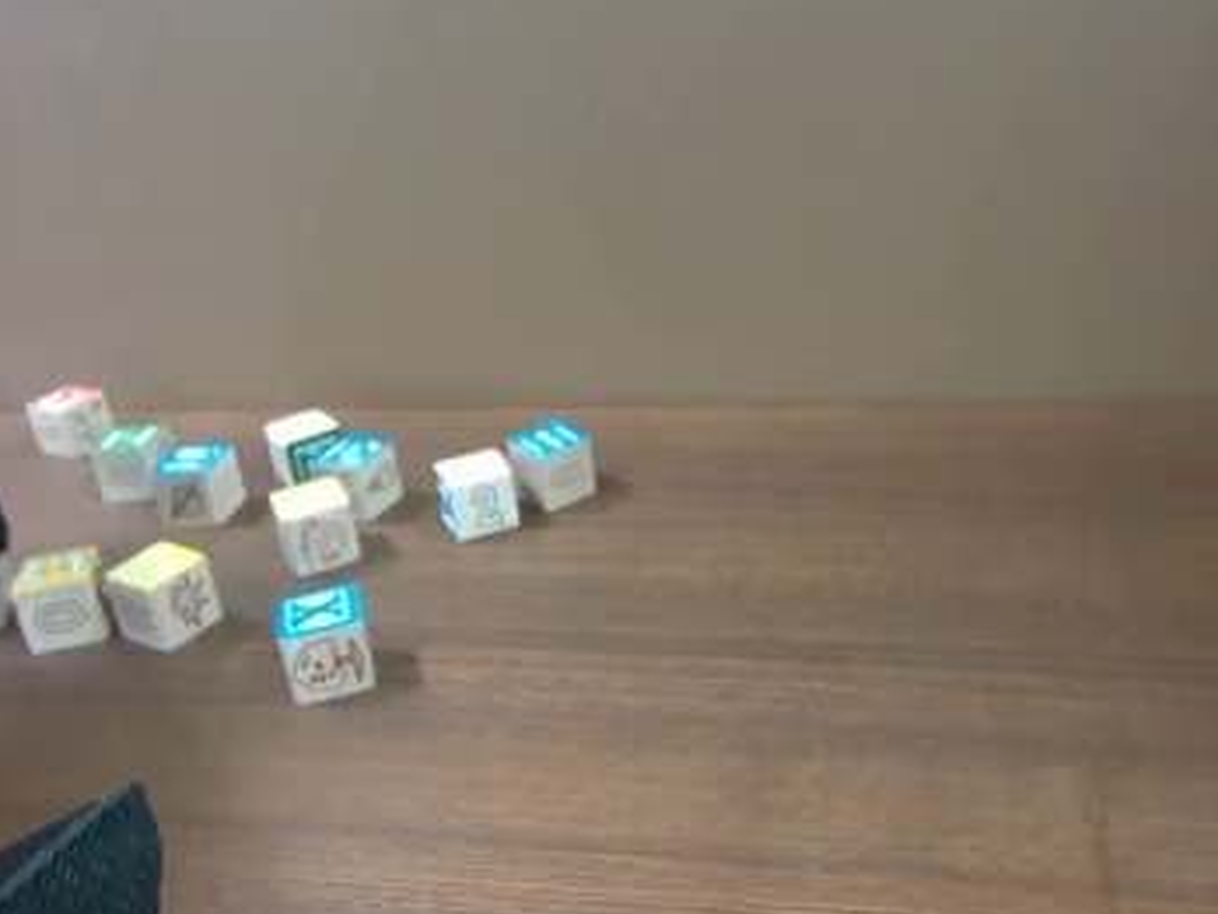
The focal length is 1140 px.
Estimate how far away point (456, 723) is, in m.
0.402
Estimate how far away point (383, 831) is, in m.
0.355
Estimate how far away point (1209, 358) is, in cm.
60.9
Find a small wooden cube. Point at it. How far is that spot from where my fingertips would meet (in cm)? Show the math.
Where the fingertips would meet: pixel (704, 858), depth ≈ 9.5 cm
Small wooden cube: pixel (316, 618), depth ≈ 41.7 cm
Ahead = object depth - fingertip depth = 41.7 - 9.5 = 32.2 cm
Right of the fingertips ≈ -14.3 cm
Down from the fingertips ≈ 3.0 cm
Straight-line distance = √(ahead² + right² + down²) = √(32.2² + (-14.3)² + 3.0²) = 35.4 cm
